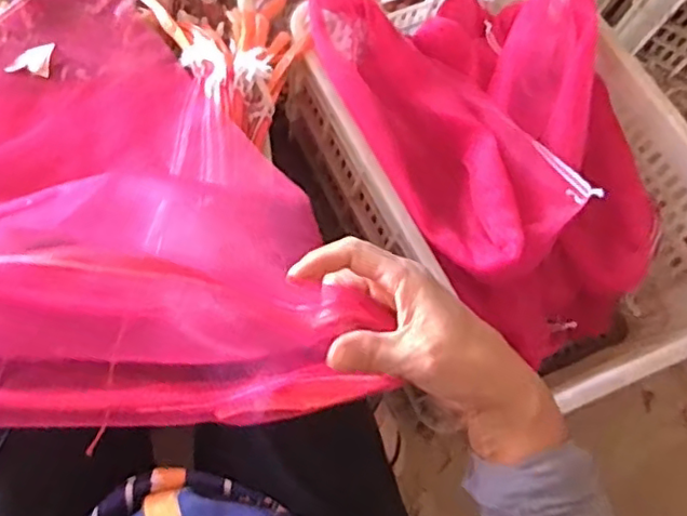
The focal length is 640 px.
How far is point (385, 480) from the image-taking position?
2.051 ft

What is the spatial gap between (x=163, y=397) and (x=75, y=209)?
22.4cm

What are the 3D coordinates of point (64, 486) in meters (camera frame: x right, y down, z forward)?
(-0.219, 0.177, 0.497)

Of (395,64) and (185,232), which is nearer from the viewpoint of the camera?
(185,232)

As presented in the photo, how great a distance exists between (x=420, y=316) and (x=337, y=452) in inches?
11.41

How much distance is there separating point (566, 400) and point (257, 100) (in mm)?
430

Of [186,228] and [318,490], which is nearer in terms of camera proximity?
[186,228]

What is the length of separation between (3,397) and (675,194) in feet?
2.493

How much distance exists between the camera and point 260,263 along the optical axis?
0.482m

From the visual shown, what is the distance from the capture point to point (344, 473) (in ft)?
2.088

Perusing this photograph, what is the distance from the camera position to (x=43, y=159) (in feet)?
2.138

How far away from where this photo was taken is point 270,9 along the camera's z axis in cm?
77.9

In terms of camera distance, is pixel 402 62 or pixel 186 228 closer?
pixel 186 228

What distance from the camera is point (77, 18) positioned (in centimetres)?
75.5

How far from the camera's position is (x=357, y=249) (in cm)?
41.2

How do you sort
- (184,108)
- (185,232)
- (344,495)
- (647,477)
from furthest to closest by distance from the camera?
(647,477) > (184,108) > (344,495) > (185,232)

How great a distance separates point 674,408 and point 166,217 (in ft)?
2.513

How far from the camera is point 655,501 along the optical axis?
37.84 inches

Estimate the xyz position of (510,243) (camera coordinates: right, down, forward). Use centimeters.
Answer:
(15.7, -1.7, 67.3)

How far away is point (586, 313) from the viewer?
79.0 cm

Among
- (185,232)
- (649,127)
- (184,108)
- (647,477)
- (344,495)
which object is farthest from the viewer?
(647,477)

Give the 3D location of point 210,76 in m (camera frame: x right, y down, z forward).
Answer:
(-0.151, -0.206, 0.697)

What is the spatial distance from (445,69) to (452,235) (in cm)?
19.8
